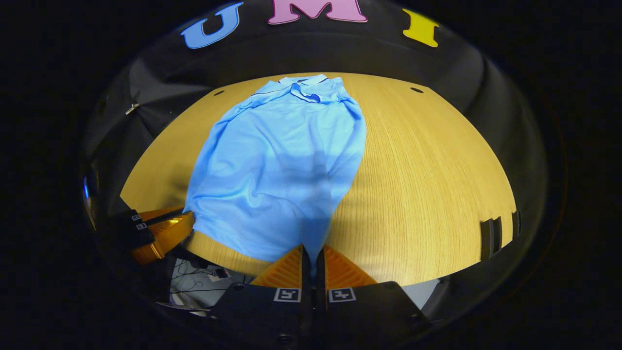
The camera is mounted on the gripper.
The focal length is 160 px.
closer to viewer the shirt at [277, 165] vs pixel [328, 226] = pixel [328, 226]
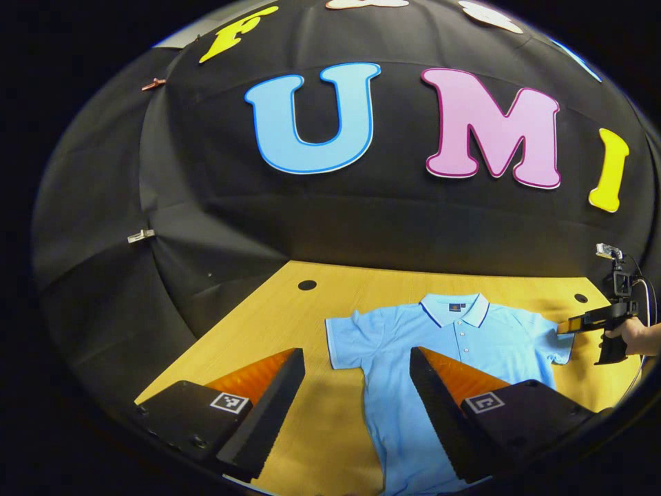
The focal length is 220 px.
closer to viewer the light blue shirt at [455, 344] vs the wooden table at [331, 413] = wooden table
